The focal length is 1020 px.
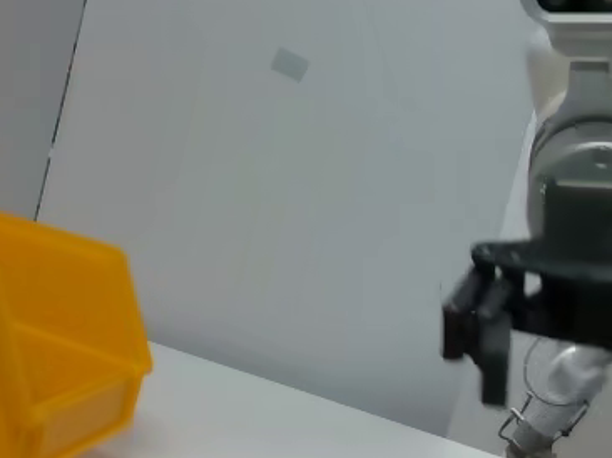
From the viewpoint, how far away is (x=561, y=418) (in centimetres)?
206.9

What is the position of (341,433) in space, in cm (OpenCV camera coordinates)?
(2.6, 15.0, 76.2)

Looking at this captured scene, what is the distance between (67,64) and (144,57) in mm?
71

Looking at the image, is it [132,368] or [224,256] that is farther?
[224,256]

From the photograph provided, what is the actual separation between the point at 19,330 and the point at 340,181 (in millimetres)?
358

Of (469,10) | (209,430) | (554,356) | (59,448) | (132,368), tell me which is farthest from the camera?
(554,356)

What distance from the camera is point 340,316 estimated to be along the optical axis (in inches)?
34.39

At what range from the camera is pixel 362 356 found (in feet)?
2.862

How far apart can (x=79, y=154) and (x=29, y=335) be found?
0.346 meters

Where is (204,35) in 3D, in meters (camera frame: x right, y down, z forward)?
(-0.088, -0.169, 0.878)

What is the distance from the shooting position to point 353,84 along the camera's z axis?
86.1 cm

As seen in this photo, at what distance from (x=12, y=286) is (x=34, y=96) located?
1.004 ft

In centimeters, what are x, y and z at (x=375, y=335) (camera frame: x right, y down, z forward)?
(5.8, 8.9, 86.9)

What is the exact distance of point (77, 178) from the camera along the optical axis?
0.905 metres

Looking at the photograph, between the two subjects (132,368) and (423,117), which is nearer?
(132,368)

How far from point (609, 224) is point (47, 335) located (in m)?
0.329

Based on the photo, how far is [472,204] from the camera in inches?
33.48

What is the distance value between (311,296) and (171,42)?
25.4 cm

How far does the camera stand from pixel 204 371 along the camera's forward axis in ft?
2.737

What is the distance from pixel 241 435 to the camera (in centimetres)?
69.9

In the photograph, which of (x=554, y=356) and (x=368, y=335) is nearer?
(x=368, y=335)

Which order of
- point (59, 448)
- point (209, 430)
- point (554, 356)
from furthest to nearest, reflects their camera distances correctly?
1. point (554, 356)
2. point (209, 430)
3. point (59, 448)

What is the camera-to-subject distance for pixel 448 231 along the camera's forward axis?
0.855 metres
